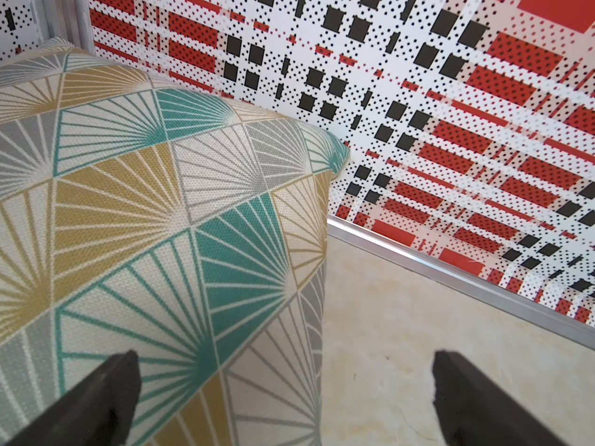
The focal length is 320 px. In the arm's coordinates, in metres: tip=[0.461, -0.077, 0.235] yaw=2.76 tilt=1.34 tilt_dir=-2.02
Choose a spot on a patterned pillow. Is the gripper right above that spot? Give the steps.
Patterned pillow: pixel (91, 213)
Spot straight below the gripper: (235, 442)
Offset right in the image ≈ -0.096 m
Offset up in the image ≈ 0.086 m
Image right, in the arm's axes = (cos(yaw), sin(yaw)) = (cos(2.76), sin(2.76)) = (-0.928, 0.372)
Image up, in the arm's axes = (-sin(yaw), cos(yaw)) = (-0.372, -0.928)
Move = offset right · image right + offset up · image up = -0.096 · (-0.928, 0.372) + 0.086 · (-0.372, -0.928) = (0.057, -0.116) m
New position = tip + move = (0.461, -0.077) + (0.057, -0.116) = (0.518, -0.193) m
Distance to move = √(0.057² + (-0.116)²) = 0.129 m
Lined up (within 0.02 m)? 0.129 ≥ 0.02, so no
